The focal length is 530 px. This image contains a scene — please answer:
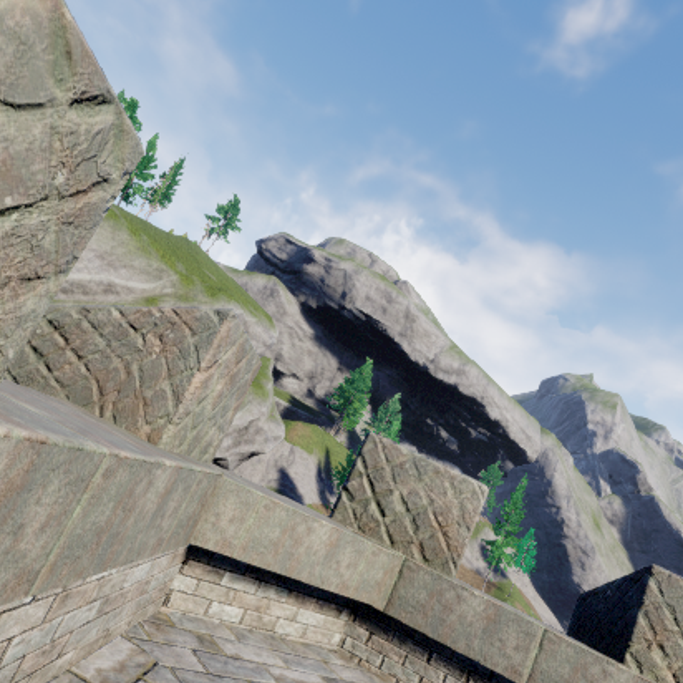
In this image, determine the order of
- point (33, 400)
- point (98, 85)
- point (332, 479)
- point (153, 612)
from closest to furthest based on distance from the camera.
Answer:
1. point (98, 85)
2. point (33, 400)
3. point (153, 612)
4. point (332, 479)

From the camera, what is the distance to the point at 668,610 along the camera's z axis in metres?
5.30

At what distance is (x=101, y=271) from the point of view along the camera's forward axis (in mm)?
35657

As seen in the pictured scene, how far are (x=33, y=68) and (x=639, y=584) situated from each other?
250 inches

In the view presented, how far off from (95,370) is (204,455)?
47.4 inches

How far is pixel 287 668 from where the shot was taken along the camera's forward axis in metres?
3.84

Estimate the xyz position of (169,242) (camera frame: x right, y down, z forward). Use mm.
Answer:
(-15515, -8776, 46433)

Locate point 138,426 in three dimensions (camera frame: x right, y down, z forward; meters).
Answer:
(-1.26, 0.53, 3.16)

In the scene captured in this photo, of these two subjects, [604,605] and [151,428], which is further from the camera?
[604,605]

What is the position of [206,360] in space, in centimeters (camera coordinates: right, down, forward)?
(-87, 12, 330)

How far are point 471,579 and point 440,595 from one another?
74796 millimetres

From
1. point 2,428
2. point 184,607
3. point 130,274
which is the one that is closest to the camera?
point 2,428

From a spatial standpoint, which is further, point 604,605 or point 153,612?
point 604,605

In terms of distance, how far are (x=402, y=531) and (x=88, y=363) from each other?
3587 mm

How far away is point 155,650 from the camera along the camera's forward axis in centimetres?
300

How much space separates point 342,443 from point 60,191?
7570 centimetres

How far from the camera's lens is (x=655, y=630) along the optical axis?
5241 mm

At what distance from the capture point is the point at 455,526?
5.47 metres

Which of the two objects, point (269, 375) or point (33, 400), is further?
point (269, 375)

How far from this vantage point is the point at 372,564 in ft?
15.7

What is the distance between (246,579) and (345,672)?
123 centimetres

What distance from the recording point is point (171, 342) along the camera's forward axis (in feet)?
10.9

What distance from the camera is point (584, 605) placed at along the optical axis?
621cm
